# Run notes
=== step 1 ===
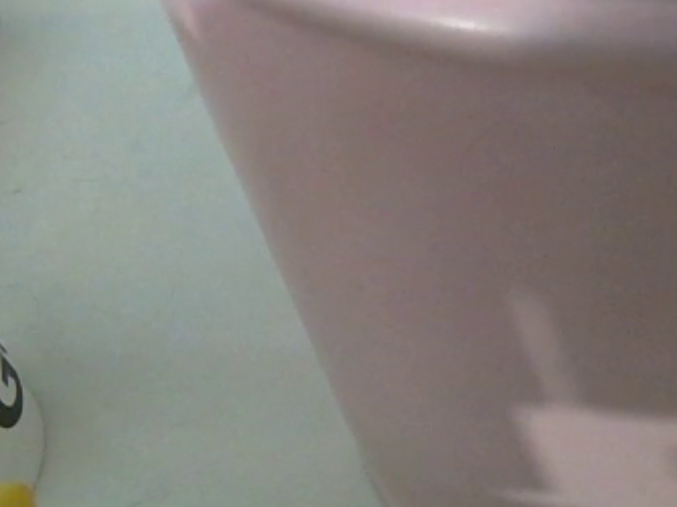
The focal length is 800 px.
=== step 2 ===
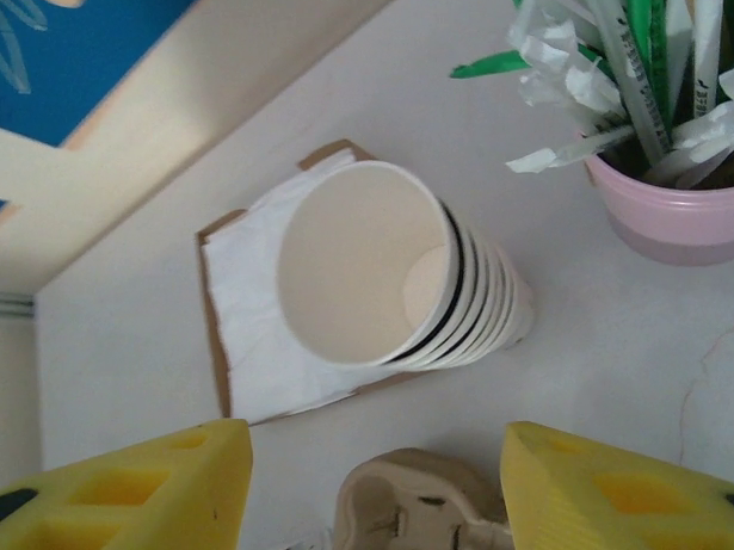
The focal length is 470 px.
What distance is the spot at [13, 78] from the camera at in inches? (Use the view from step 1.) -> 11.0 inches.
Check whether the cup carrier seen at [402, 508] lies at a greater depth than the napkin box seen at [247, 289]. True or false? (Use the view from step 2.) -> False.
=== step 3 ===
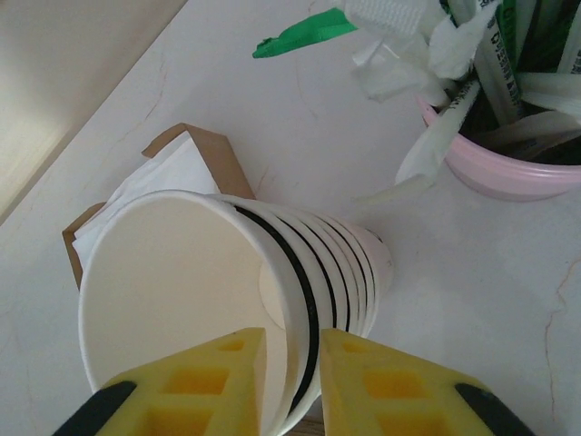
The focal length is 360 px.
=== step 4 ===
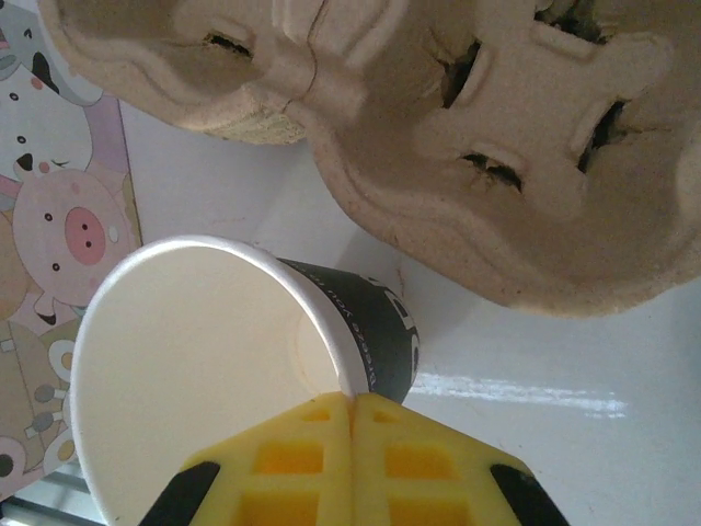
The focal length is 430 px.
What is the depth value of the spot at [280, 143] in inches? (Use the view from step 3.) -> 13.0 inches.
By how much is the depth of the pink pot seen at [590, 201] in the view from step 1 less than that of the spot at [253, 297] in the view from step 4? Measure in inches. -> 4.3 inches.
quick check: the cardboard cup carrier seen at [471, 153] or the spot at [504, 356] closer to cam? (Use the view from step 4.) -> The cardboard cup carrier seen at [471, 153].
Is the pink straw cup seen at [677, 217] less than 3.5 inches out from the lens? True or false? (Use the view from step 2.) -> False.
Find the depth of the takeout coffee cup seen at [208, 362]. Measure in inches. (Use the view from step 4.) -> 6.0 inches.
